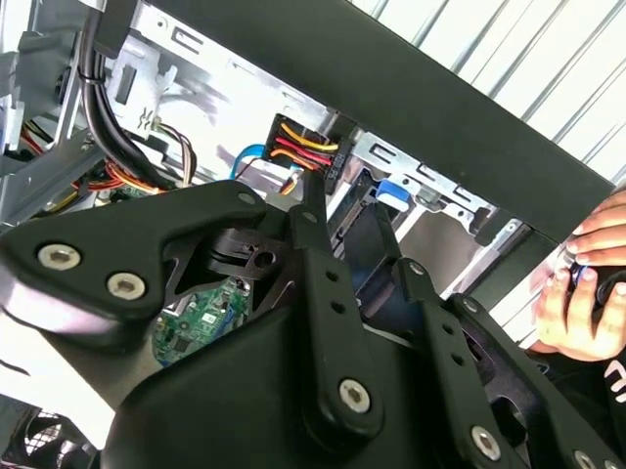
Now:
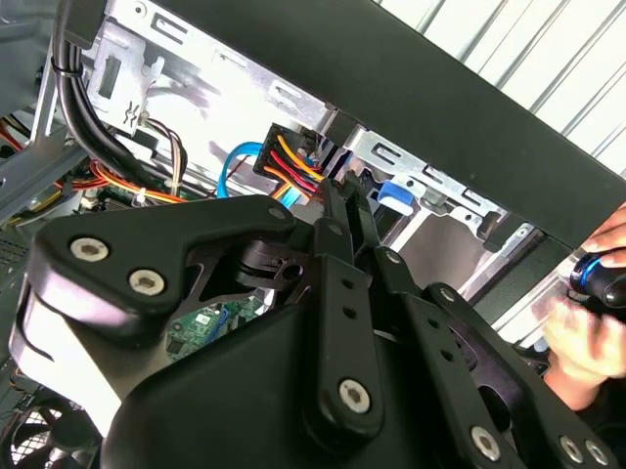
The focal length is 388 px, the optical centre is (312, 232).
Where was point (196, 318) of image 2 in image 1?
[202, 317]
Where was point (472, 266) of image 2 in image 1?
[467, 260]
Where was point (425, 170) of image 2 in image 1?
[419, 168]
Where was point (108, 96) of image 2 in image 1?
[123, 102]
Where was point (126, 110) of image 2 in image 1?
[140, 116]
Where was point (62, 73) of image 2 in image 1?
[87, 81]
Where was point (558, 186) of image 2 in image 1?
[543, 183]
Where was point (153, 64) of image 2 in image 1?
[166, 73]
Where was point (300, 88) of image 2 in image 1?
[304, 93]
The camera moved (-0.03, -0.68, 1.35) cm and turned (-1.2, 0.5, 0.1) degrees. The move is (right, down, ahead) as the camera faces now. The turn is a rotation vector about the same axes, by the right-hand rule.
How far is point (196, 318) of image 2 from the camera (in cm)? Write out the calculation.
Match in image 1: (202, 317)
Lens distortion: small
Corrected for the turn = (202, 317) rotated by (1.2, -0.5, -0.1) degrees = (199, 309)
Disparity in y = 309 − 318 = -9 px, too small to triangulate
Estimated depth ≈ 40.9 cm
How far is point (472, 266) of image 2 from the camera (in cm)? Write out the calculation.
Match in image 1: (467, 260)
Lens distortion: small
Corrected for the turn = (467, 260) rotated by (1.2, -0.5, -0.1) degrees = (463, 251)
Disparity in y = 251 − 266 = -15 px
Pixels from centre = 251 − 232 = 19 px
Depth = (focal length × move down − pixels from centre × move ahead) ÷ disparity = (388 × (-0.68) − 19 × 1.35) ÷ (-15) = (-263.84 − 25.65) ÷ (-15) = -289.49 ÷ (-15) = 19.3 cm
